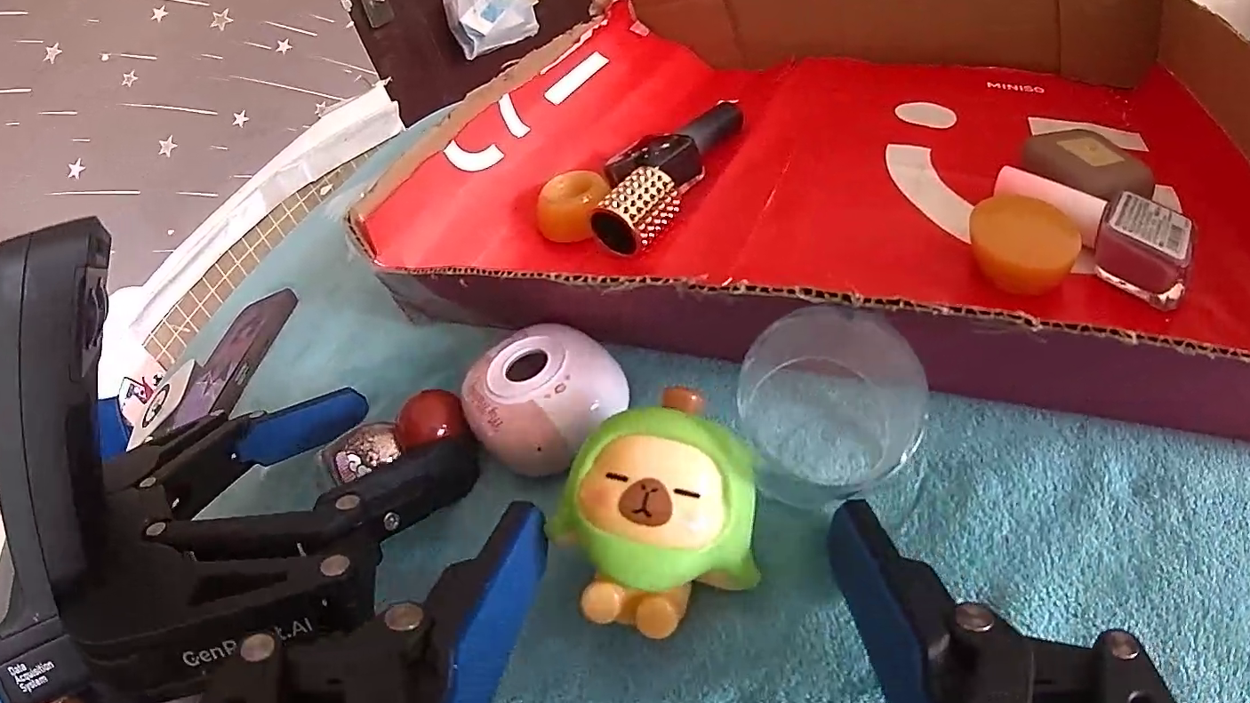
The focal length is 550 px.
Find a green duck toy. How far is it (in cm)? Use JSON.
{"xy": [657, 500], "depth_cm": 9.8}
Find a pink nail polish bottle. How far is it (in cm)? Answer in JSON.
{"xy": [1146, 240], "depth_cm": 11.9}
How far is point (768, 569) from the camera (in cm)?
11.8
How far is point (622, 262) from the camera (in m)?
0.21
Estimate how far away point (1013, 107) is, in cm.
22.8
